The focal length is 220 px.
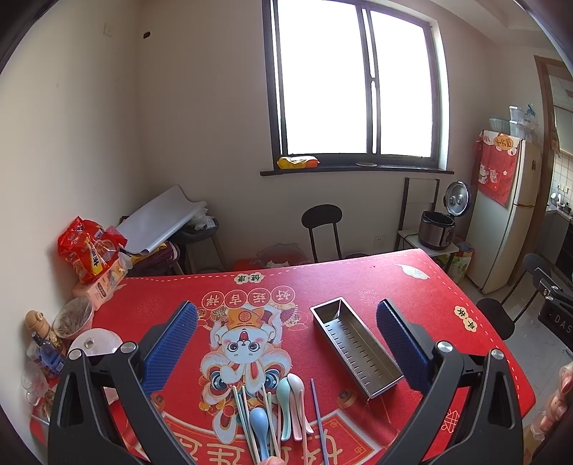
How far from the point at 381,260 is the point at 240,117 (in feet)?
3.586

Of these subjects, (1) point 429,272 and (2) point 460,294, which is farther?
(1) point 429,272

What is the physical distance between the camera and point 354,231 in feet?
5.164

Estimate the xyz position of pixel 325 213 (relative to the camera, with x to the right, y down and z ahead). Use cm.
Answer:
(22.6, -13.5, 120.4)

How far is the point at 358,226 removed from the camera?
5.120ft

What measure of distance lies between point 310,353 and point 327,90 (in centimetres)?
148.8

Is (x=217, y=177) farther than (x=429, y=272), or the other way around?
(x=217, y=177)

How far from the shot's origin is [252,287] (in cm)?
69.8

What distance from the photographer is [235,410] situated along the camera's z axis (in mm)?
342

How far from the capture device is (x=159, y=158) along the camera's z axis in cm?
119.7

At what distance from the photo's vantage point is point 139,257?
32.28 inches

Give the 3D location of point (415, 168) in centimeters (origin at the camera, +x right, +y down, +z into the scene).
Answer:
(97.9, -52.2, 138.1)

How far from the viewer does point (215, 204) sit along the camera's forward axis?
1.373 meters

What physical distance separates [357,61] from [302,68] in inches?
16.55

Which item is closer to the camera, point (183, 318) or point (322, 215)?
point (183, 318)

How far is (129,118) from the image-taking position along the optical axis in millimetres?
959

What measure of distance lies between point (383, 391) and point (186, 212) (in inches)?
48.50
